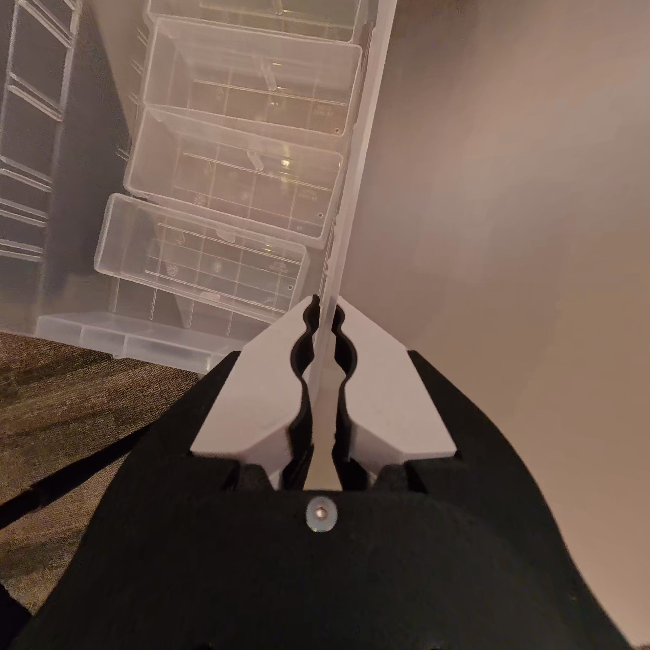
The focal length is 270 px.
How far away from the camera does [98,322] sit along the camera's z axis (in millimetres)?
205

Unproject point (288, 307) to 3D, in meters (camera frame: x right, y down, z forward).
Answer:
(-0.030, -0.014, 0.227)

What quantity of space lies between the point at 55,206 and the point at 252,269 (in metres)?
0.143

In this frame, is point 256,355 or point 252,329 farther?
point 252,329

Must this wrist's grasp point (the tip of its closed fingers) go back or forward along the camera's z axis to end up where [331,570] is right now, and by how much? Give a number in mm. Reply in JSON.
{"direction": "back", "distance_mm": 110}

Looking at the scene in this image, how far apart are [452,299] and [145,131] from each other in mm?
281

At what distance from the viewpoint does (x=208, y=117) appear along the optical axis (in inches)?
8.53

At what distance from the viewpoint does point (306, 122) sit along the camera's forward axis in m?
0.219

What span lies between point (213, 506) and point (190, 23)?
30.3cm

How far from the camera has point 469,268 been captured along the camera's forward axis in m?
0.209

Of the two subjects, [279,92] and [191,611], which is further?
[279,92]

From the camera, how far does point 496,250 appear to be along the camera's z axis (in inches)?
8.13

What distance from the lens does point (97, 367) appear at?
0.991 meters

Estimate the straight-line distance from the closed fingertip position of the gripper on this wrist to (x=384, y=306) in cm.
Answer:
7.9

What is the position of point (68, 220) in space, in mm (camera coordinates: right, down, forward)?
(-193, -79, 205)

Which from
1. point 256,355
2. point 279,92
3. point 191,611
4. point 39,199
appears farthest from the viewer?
point 279,92

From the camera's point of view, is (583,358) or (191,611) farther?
(583,358)

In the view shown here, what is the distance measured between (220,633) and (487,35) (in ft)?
1.093

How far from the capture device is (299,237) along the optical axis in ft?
0.716

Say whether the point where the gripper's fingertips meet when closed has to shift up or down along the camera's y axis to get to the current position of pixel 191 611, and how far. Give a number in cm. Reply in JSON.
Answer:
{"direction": "down", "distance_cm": 5.6}

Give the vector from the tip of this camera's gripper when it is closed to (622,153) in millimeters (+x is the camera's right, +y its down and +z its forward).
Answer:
(213, -108, 44)

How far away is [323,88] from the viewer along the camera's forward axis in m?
0.215

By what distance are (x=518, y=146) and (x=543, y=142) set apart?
0.017 metres

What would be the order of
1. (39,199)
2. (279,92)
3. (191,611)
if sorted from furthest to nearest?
1. (279,92)
2. (39,199)
3. (191,611)

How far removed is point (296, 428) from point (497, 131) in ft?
0.842

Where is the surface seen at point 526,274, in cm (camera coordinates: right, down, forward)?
(15.2, -3.8, 20.5)

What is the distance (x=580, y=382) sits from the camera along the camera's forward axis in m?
0.203
